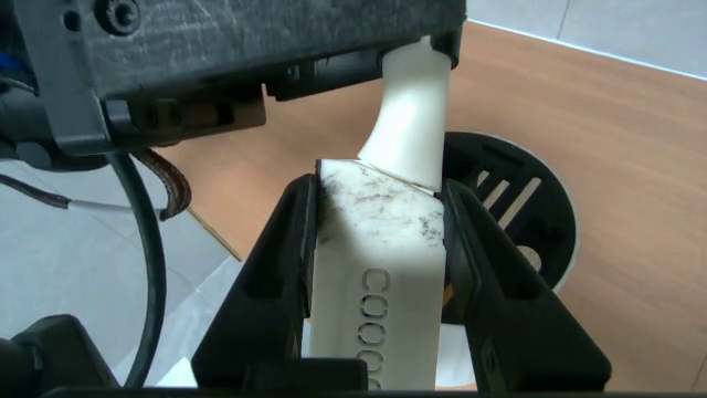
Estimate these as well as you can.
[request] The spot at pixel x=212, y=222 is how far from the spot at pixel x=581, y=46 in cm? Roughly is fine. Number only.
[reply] 63
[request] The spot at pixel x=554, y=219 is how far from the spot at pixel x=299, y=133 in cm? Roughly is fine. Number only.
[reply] 48
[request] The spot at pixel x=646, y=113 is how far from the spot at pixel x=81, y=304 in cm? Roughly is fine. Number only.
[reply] 136
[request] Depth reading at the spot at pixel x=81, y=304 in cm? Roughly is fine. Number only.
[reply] 102
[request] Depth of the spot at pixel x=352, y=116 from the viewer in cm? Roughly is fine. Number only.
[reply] 63
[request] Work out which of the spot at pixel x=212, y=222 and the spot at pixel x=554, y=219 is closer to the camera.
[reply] spot at pixel x=554, y=219
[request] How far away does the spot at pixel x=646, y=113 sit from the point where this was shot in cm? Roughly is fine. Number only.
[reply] 50
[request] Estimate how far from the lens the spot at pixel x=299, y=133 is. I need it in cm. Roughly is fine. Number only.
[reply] 63
